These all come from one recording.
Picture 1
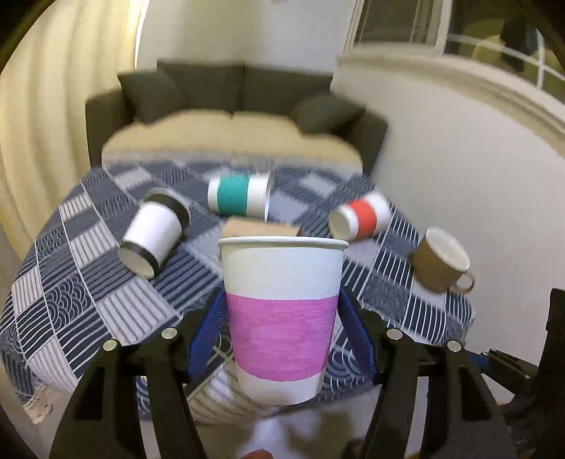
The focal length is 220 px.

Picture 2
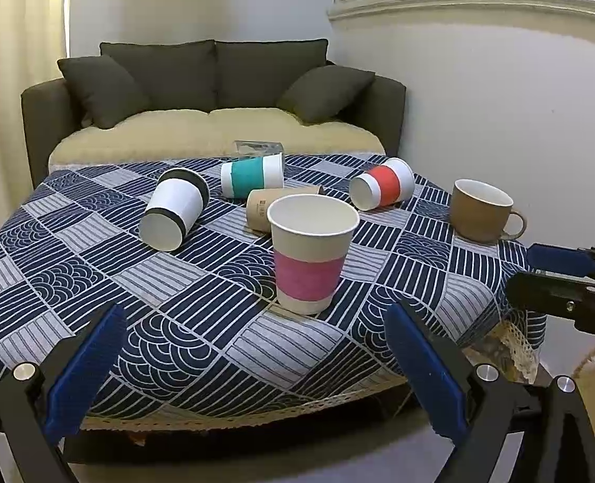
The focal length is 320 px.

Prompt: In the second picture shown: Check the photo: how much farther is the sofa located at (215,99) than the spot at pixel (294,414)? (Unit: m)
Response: 1.025

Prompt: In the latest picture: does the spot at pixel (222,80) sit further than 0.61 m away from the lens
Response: yes

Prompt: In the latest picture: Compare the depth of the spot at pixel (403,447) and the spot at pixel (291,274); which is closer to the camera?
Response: spot at pixel (291,274)

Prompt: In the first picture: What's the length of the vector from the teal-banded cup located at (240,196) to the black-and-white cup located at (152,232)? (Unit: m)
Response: 0.138

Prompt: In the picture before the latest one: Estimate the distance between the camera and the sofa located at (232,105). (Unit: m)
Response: 1.079

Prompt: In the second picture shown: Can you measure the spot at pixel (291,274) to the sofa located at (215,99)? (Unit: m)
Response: 1.310

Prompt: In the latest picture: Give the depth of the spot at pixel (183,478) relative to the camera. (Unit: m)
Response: 0.441

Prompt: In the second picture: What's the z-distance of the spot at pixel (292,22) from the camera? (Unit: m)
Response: 1.392

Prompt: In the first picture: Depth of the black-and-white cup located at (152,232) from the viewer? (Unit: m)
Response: 0.212

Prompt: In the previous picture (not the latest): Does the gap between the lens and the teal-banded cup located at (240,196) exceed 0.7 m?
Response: no

